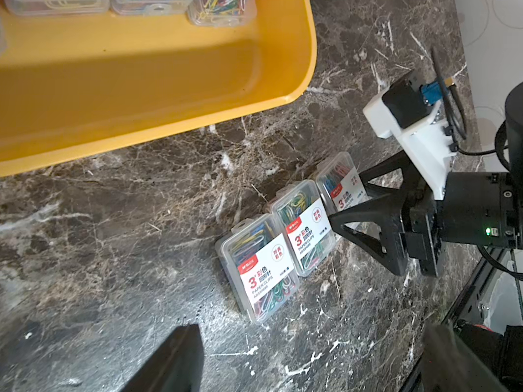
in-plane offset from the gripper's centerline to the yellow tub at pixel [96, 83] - 13.6 centimetres to the left / 3.1 centimetres up
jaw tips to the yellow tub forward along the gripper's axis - 14.4 centimetres
